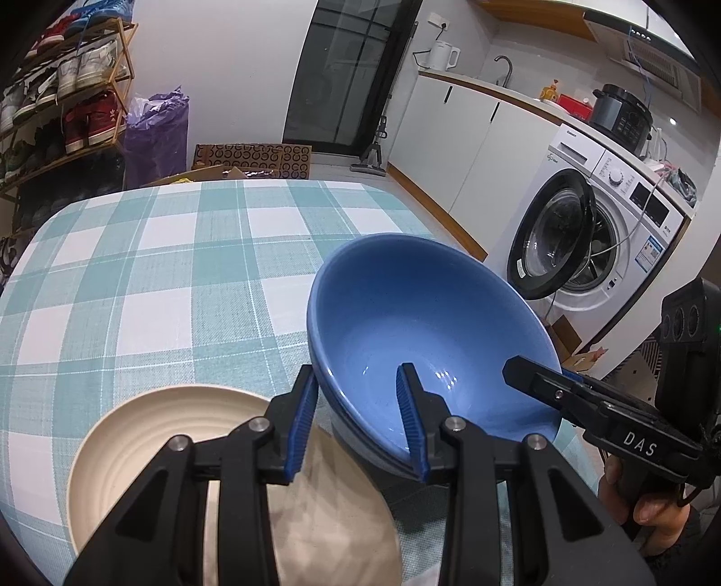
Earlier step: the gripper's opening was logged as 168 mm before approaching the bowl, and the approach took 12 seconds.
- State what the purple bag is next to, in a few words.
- The shoe rack
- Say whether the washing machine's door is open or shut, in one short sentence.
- The washing machine's door is open.
- Under 0.58 m from the camera, the checked table at pixel column 157, row 270? Write 1 for yes and 0 for no.
- 1
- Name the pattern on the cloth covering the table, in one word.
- Checked
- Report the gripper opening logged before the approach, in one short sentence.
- The gripper opening was logged as 168 mm.
- Camera distance of pixel column 162, row 230?
- Roughly 0.283 m.
- What's the depth of the washing machine at pixel column 586, row 234 in this frame?
- I'd say 0.517 m.
- How far does the camera sit from the blue bowl at pixel column 405, row 315?
- Looks like 0.209 m.
